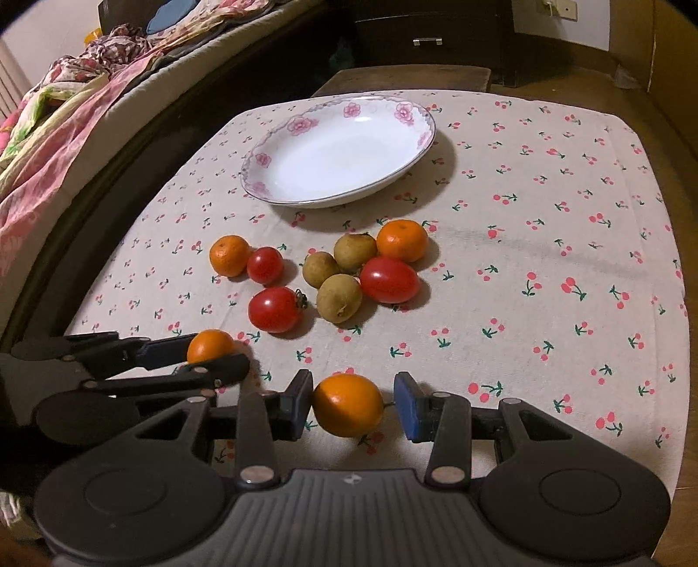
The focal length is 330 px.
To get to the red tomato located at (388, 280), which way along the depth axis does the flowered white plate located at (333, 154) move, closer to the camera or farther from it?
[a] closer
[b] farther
[a] closer
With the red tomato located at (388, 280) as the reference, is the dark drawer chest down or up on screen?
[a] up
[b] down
[a] up
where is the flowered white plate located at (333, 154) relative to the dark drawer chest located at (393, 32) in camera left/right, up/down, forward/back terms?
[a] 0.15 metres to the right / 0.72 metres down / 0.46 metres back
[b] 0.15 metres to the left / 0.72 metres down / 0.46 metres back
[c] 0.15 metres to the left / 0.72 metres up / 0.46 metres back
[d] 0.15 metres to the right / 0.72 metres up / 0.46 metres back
[b] 0.15 metres to the left / 0.72 metres down / 0.46 metres back
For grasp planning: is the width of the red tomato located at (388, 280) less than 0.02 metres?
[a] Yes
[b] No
[b] No
